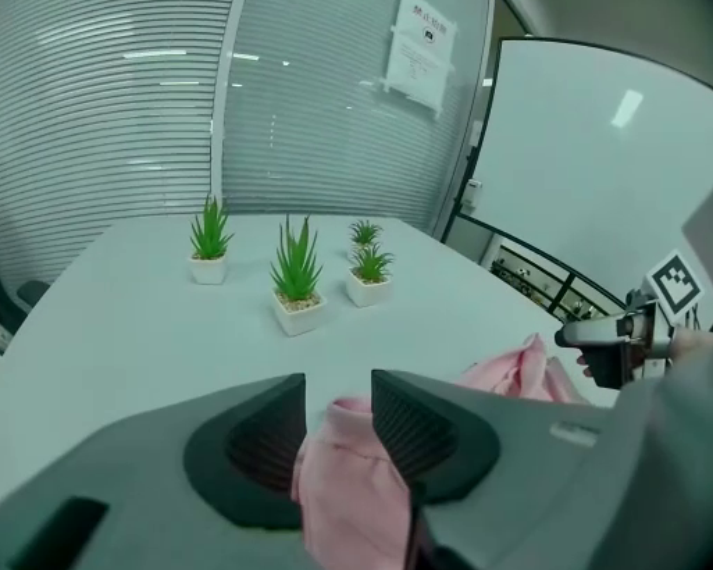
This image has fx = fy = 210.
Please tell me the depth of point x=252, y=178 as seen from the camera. It's about 0.572 m away.
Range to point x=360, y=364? I'd say 0.232 m.
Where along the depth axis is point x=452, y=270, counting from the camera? Approximately 0.524 m.
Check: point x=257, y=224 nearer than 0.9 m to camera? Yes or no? Yes
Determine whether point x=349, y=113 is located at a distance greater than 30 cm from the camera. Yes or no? Yes
